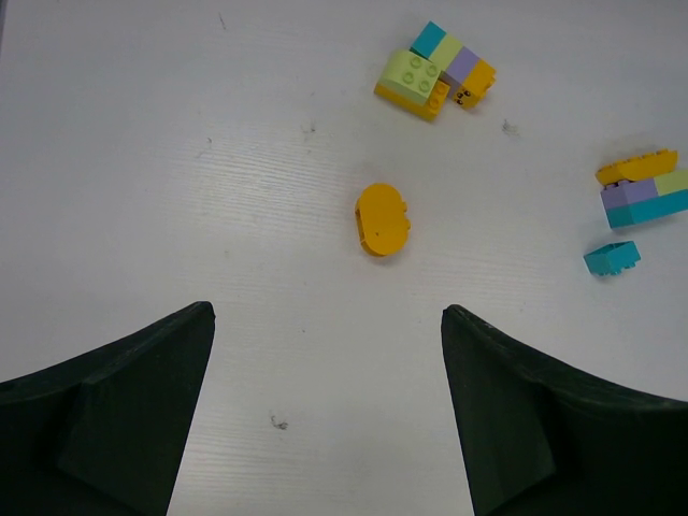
Query: Determine the axial distance between the fingertips and the single orange lego @ (383, 219).
Result: Roughly 18.0 cm
Query: distance gripper fingertips→the cyan lego @ (612, 258)?
Result: Roughly 34.5 cm
Query: What's the sideways correction so the jaws line up with the single orange lego @ (383, 219)?
Result: Right by 4.2 cm
